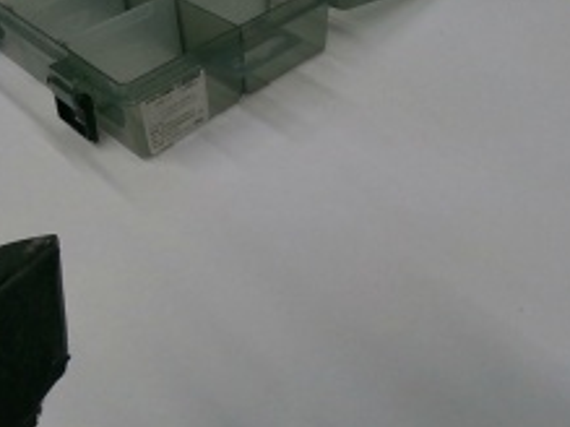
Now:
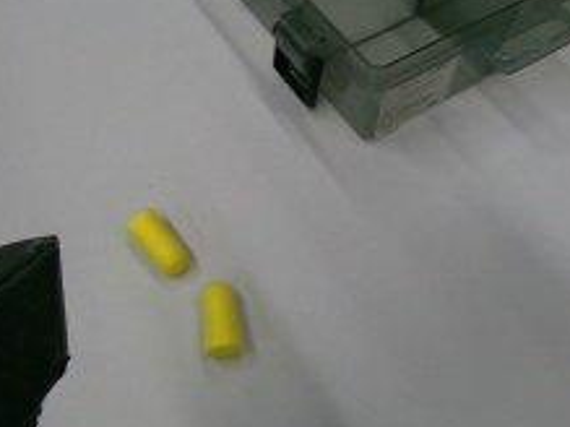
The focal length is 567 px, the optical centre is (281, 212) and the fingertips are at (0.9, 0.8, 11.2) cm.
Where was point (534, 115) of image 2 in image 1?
[288, 117]
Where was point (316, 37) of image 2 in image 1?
[79, 77]
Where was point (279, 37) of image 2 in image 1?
[54, 87]
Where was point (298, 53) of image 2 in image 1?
[68, 94]
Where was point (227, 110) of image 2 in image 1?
[21, 158]
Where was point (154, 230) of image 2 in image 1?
out of view
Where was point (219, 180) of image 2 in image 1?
[13, 212]
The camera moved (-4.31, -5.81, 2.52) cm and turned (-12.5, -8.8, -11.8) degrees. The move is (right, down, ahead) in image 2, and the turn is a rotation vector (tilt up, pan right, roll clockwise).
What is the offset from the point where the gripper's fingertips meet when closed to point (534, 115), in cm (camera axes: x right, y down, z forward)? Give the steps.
Match in image 1: (288, 117)
Lens distortion: small
Without the rotation = (288, 117) rotated by (12.5, 8.8, 11.8) degrees = (413, -6)
Parallax in x = 413 - 534 = -121 px
Pixels from centre = 413 - 281 = 132 px
Depth = (focal length * move right - pixels from centre * move ahead) / parallax = (567 * (-4.31) - 132 * 2.52) / (-121) = (-2443.77 - 332.64) / (-121) = -2776.41 / (-121) = 22.9 cm
Right of the camera = (x - centre x) * depth / focal length = (534 - 281) * 22.9 / 567 = 10.2 cm
Down from the camera = (y - centre y) * depth / focal length = (115 - 212) * 22.9 / 567 = -3.9 cm
Offset = (right, down, depth) - fingertips = (10.2, -3.9, 22.9) - (0.9, 0.8, 11.2) = (9.3, -4.7, 11.7) cm
Between the fingers? no
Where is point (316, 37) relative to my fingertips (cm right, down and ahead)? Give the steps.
Match in image 1: (79, 77)
Lens distortion: small
Without the rotation = (79, 77) rotated by (12.5, 8.8, 11.8) degrees = (205, -87)
Parallax in y = -87 - 37 = -124 px
Pixels from centre = -87 - 212 = -299 px
Depth = (focal length * move down - pixels from centre * move ahead) / parallax = (567 * (-5.81) - (-299) * 2.52) / (-124) = (-3294.27 - (-753.48)) / (-124) = -2540.79 / (-124) = 20.5 cm
Right of the camera = (x - centre x) * depth / focal length = (316 - 281) * 20.5 / 567 = 1.3 cm
Down from the camera = (y - centre y) * depth / focal length = (37 - 212) * 20.5 / 567 = -6.3 cm
Offset = (right, down, depth) - fingertips = (1.3, -6.3, 20.5) - (0.9, 0.8, 11.2) = (0.4, -7.1, 9.3) cm
Between the fingers? no
